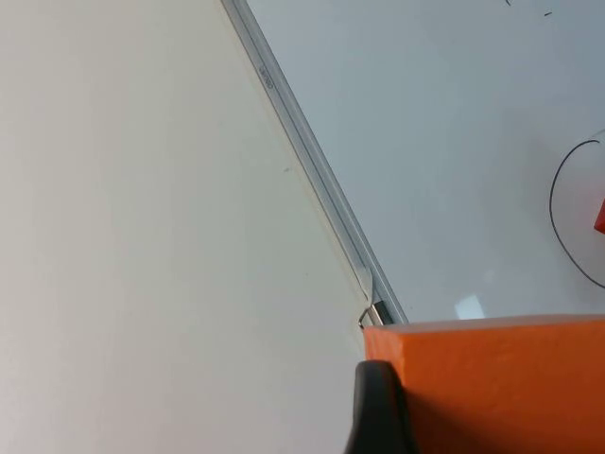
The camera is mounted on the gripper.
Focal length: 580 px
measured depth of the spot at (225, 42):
486 mm
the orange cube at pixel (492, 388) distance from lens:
105 mm
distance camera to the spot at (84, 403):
374 mm
